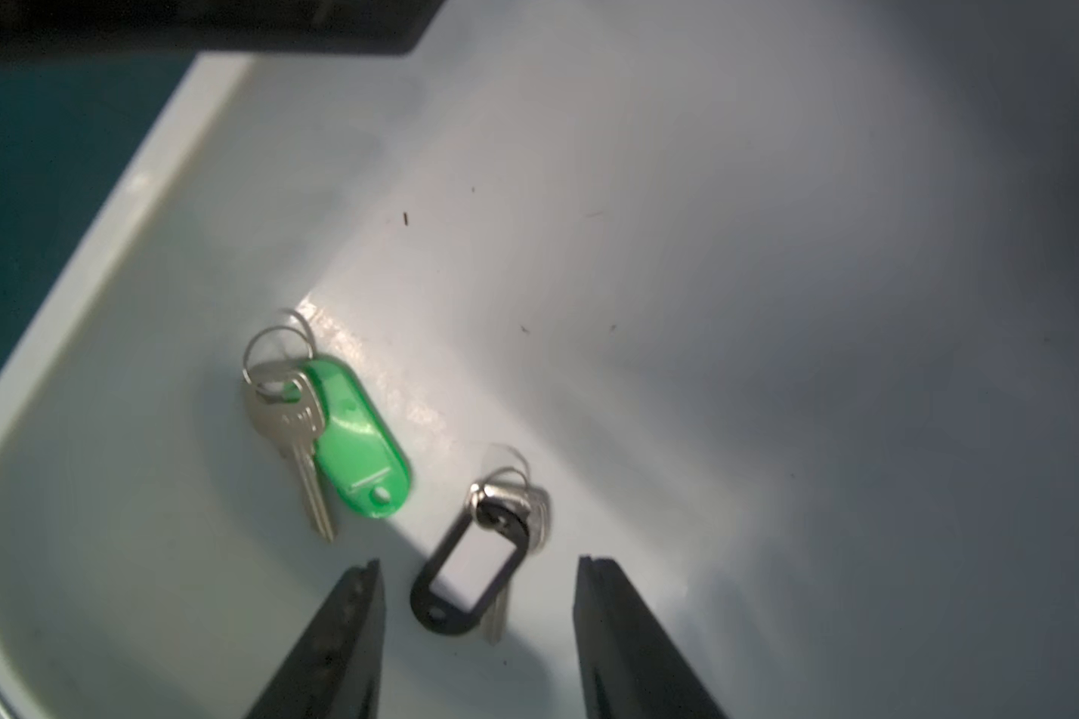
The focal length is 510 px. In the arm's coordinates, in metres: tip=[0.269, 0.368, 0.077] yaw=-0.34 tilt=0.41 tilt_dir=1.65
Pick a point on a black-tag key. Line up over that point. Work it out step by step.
Black-tag key: pixel (483, 551)
Spot straight below the gripper: (517, 490)
Offset right in the image ≈ -0.010 m
Offset up in the image ≈ -0.019 m
Image right, in the arm's axes = (cos(yaw), sin(yaw)) = (cos(-0.34), sin(-0.34)) = (0.943, -0.333)
Image up, in the arm's axes = (-sin(yaw), cos(yaw)) = (0.333, 0.943)
Move = offset right × image right + offset up × image up = -0.010 × (0.943, -0.333) + (-0.019) × (0.333, 0.943) = (-0.016, -0.015) m
New position = tip + move = (0.269, 0.368) + (-0.016, -0.015) = (0.253, 0.353) m
Length of the move = √((-0.016)² + (-0.015)²) = 0.022 m
Lined up to begin with (within 0.02 m)? 0.022 ≥ 0.02, so no
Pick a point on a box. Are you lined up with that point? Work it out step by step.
Box: pixel (90, 260)
Spot straight below the gripper: (517, 490)
Offset right in the image ≈ -0.055 m
Offset up in the image ≈ 0.061 m
Image right, in the arm's axes = (cos(yaw), sin(yaw)) = (cos(-0.34), sin(-0.34)) = (0.943, -0.333)
Image up, in the arm's axes = (-sin(yaw), cos(yaw)) = (0.333, 0.943)
Move = offset right × image right + offset up × image up = -0.055 × (0.943, -0.333) + 0.061 × (0.333, 0.943) = (-0.032, 0.076) m
New position = tip + move = (0.269, 0.368) + (-0.032, 0.076) = (0.237, 0.444) m
Length of the move = √((-0.032)² + 0.076²) = 0.082 m
Lined up (within 0.02 m)? 0.082 ≥ 0.02, so no
